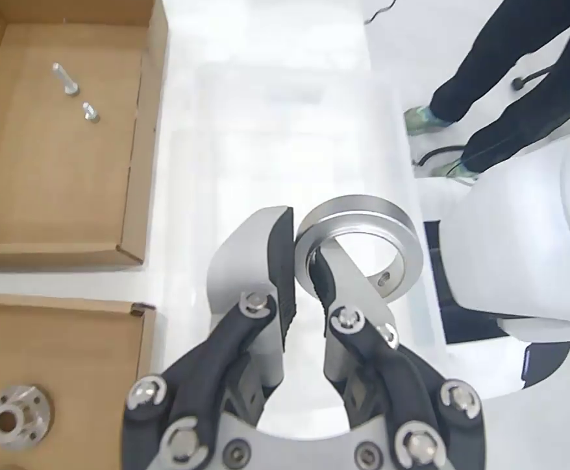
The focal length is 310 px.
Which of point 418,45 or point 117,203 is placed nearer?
point 117,203

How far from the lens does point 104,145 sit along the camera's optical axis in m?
0.353

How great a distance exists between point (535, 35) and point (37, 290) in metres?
1.185

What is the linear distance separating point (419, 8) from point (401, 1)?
9.8 centimetres

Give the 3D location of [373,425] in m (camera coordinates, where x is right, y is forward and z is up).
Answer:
(0.019, 0.063, -0.040)

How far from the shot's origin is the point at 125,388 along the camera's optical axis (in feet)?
0.943

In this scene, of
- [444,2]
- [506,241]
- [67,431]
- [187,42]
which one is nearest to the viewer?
[67,431]

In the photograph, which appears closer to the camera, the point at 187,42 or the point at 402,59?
the point at 187,42

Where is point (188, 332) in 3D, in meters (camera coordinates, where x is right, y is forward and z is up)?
(-0.095, 0.309, -0.097)

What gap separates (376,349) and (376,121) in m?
0.330

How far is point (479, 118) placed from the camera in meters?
1.343

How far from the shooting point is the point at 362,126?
39.6 cm

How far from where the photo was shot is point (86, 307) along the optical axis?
0.243 m

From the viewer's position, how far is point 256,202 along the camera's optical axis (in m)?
0.356

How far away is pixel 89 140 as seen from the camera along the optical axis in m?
0.352

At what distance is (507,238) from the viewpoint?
31.3cm

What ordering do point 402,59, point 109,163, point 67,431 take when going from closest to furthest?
point 67,431
point 109,163
point 402,59

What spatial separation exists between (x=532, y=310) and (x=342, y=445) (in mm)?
352

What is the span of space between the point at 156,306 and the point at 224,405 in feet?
0.880

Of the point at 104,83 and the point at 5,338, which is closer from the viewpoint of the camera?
the point at 5,338

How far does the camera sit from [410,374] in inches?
2.84

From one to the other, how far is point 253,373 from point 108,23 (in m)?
0.493

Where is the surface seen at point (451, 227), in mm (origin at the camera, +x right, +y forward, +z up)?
(234, 421, 10)
